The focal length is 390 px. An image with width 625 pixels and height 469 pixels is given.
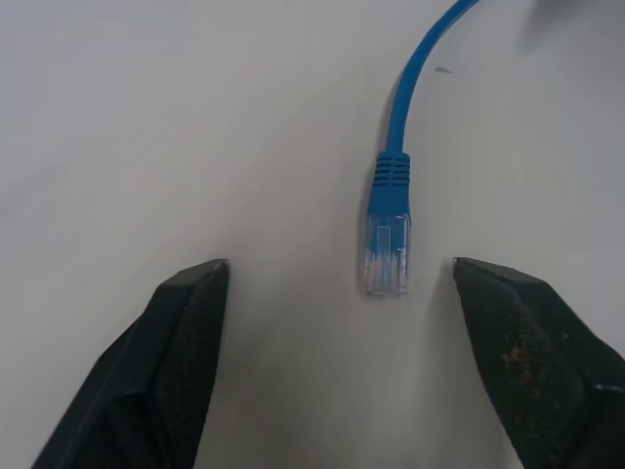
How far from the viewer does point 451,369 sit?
0.10m

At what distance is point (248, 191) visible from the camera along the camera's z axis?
0.389 feet

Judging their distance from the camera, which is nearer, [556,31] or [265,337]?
[265,337]

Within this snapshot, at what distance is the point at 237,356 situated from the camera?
99 mm

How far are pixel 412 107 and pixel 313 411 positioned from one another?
0.10m

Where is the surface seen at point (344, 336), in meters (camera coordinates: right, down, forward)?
(0.009, 0.027, 0.103)

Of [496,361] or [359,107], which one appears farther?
[359,107]

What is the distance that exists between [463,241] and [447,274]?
0.01m

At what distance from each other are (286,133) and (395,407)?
0.09 meters

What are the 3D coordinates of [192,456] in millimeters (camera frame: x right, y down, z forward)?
(-22, 41, 71)

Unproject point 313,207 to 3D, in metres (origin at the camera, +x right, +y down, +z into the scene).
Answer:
(0.001, -0.009, 0.117)

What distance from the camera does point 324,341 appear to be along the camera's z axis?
10.2 centimetres

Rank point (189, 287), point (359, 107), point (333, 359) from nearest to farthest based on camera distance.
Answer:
point (189, 287)
point (333, 359)
point (359, 107)

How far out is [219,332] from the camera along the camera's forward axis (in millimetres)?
97

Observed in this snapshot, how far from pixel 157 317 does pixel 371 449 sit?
61mm

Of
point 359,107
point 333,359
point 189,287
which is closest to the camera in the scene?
point 189,287

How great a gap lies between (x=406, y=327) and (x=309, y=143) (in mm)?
65

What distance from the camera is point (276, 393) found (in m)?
0.10

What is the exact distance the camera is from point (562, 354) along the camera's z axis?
0.06 meters

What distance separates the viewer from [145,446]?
0.200 ft

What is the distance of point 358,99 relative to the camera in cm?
13.3
